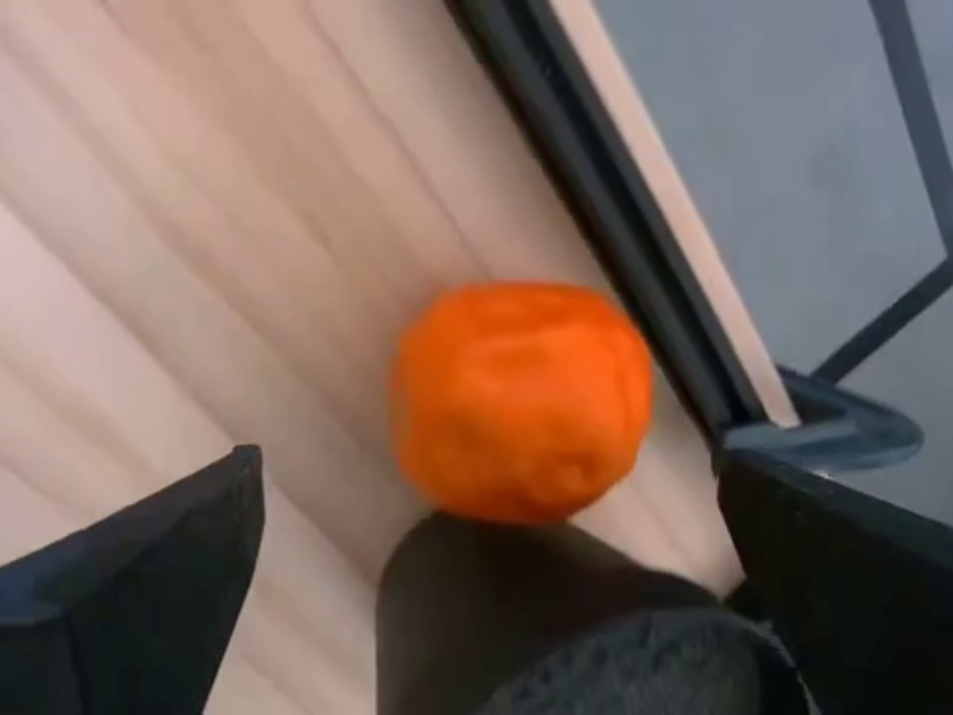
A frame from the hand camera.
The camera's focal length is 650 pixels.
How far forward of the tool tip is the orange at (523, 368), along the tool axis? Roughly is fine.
About 6cm along the axis.
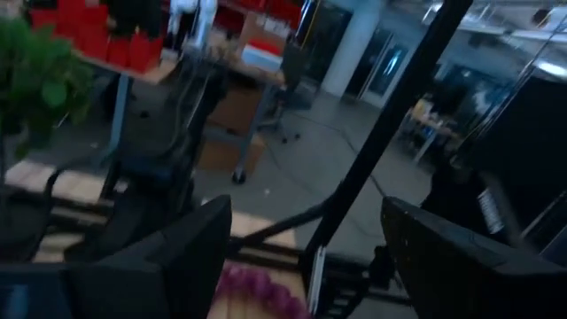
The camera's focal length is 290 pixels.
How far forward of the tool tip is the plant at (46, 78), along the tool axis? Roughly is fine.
About 29cm along the axis.
